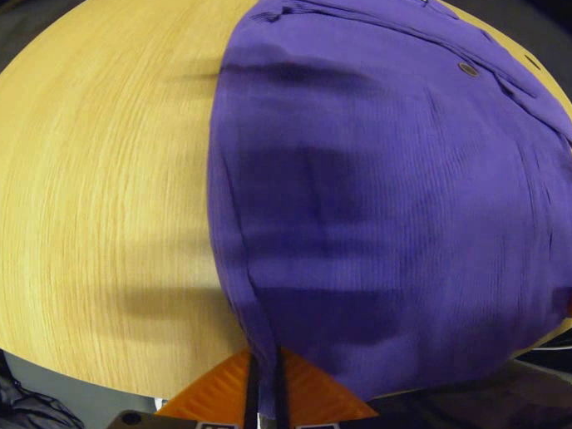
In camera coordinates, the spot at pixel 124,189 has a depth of 6 inches.
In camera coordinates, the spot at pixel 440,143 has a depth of 7 inches.
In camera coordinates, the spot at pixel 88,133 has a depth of 6 inches.
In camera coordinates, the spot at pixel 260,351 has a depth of 5 inches.
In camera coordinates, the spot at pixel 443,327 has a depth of 6 inches.
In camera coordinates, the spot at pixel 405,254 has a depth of 6 inches.
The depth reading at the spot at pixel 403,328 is 5 inches.
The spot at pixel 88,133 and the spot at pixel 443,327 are 12 inches apart.
